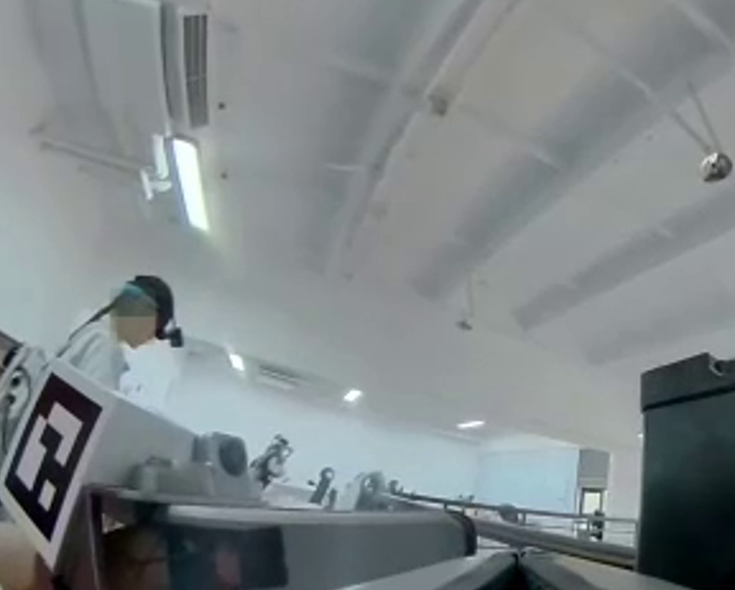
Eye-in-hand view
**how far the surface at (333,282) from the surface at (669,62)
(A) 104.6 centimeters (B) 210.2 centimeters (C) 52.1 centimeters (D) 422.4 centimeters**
D

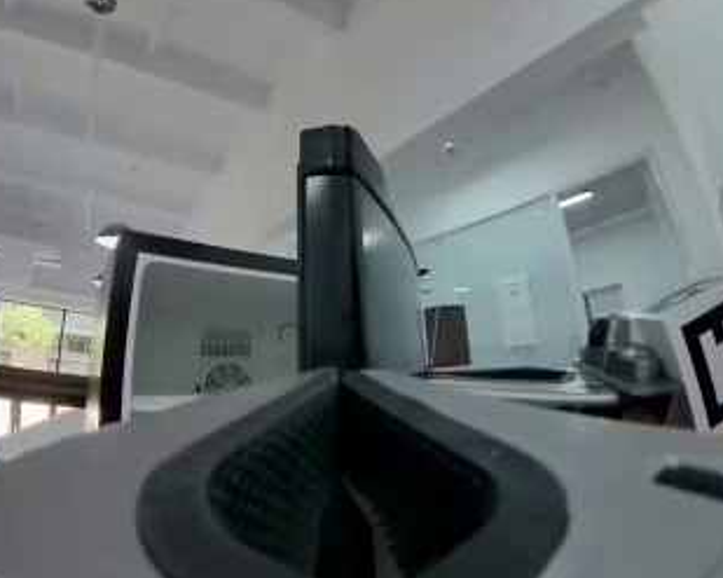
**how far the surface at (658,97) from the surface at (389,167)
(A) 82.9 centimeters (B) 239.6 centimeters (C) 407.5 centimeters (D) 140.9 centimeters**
B

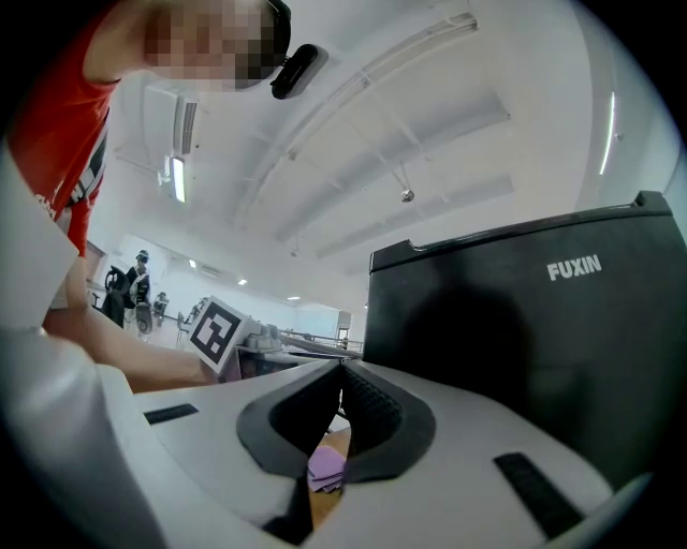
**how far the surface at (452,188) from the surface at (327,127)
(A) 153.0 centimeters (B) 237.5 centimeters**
B

